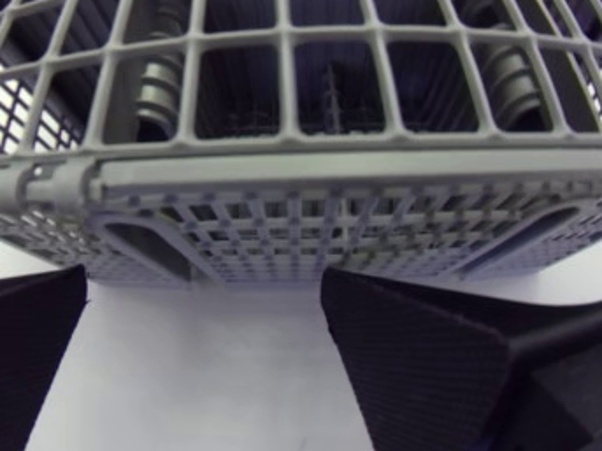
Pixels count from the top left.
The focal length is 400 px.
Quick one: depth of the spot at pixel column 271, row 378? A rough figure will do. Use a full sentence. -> From the viewpoint of this photo, the spot at pixel column 271, row 378 is 15 centimeters away.
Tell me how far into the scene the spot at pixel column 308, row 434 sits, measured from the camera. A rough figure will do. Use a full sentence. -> Relative to the camera, the spot at pixel column 308, row 434 sits at a depth of 15 centimeters.
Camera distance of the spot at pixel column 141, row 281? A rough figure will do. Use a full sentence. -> The camera is separated from the spot at pixel column 141, row 281 by 15 centimeters.
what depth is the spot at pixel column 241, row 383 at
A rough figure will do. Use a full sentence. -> The spot at pixel column 241, row 383 has a depth from the camera of 15 centimeters.
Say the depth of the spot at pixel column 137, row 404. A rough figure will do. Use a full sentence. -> The spot at pixel column 137, row 404 sits 15 centimeters from the camera.
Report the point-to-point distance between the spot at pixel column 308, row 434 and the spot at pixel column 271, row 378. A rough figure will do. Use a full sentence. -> The spot at pixel column 308, row 434 and the spot at pixel column 271, row 378 are 3 centimeters apart.
